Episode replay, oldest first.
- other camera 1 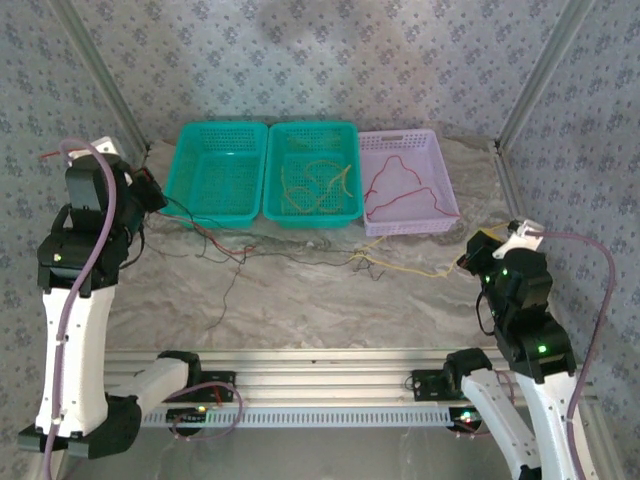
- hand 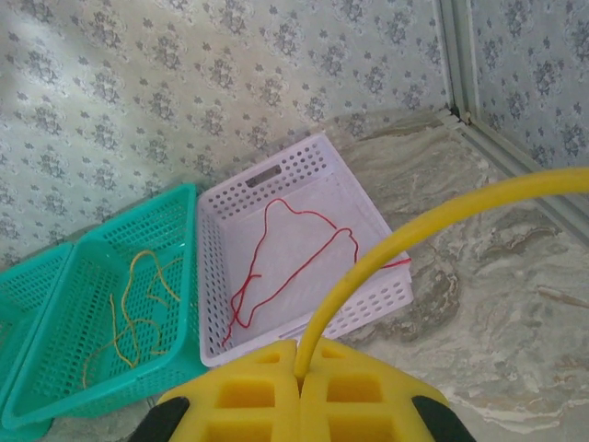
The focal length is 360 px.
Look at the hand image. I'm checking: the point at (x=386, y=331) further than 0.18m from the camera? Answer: Yes
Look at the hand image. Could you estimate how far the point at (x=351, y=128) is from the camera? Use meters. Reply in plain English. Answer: I'd say 0.683m.
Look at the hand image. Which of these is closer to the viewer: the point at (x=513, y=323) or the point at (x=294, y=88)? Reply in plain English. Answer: It's the point at (x=513, y=323).
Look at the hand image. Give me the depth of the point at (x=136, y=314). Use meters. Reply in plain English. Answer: It's roughly 0.616m from the lens.
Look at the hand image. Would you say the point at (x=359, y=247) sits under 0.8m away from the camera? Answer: Yes
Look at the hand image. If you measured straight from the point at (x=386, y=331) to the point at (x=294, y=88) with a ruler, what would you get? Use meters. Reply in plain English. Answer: I'd say 0.423m.
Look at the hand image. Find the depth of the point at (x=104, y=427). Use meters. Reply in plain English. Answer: Looks like 0.489m.
